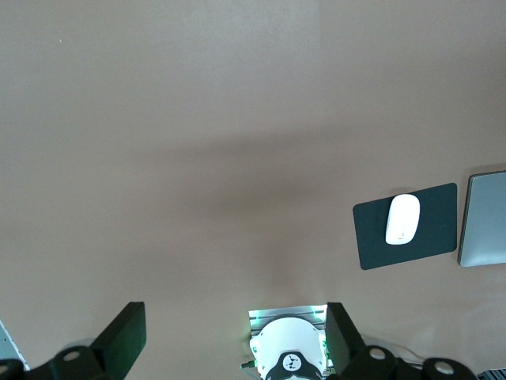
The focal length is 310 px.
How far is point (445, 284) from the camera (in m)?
0.680
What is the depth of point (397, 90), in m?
0.523
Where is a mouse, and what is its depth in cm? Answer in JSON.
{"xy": [405, 207], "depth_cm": 58.9}
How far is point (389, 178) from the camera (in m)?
0.583
